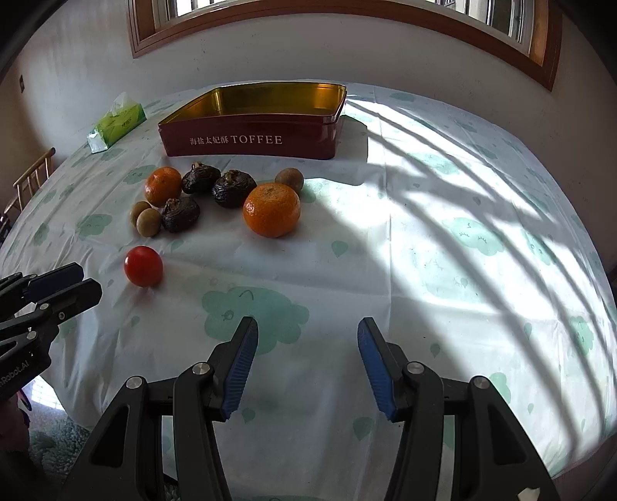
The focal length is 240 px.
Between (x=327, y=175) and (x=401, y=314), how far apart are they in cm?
14.8

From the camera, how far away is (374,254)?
0.542 feet

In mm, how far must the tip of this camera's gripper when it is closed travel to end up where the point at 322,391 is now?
38

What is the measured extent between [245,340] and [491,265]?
0.651 feet

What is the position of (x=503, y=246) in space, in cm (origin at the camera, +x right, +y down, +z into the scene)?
(19.1, -1.5, 17.2)

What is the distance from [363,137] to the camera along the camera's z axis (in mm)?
278

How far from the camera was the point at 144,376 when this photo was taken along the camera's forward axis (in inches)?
4.39

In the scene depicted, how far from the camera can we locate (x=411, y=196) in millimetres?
206

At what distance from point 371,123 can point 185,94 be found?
1.851 feet

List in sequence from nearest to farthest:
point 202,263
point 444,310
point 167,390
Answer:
1. point 167,390
2. point 444,310
3. point 202,263

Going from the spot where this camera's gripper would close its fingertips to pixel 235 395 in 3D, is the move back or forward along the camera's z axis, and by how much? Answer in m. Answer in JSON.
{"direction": "back", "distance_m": 0.057}

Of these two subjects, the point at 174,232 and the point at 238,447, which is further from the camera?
the point at 174,232

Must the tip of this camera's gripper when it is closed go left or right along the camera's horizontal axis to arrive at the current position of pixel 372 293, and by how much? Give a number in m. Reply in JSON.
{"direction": "right", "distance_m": 0.041}

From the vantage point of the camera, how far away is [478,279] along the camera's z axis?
151mm

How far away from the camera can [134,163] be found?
0.266 meters

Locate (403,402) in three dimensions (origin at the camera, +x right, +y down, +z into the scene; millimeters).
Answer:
(31, 45, 61)

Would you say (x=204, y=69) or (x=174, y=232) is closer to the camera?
(x=174, y=232)

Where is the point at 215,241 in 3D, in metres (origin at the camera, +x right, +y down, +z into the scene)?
(-0.071, -0.016, 0.173)

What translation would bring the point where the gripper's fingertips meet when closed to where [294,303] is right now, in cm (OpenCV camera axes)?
(-0.9, -1.1, 1.5)

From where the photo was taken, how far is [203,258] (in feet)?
0.539

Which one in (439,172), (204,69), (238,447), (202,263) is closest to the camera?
(238,447)

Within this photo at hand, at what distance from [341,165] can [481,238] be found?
0.520 feet

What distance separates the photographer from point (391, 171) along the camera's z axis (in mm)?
229

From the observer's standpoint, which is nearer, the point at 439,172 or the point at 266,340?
the point at 266,340

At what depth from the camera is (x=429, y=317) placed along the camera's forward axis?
13.6cm

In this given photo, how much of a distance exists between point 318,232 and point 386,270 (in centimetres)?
5.8

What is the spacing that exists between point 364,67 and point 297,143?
0.552 meters
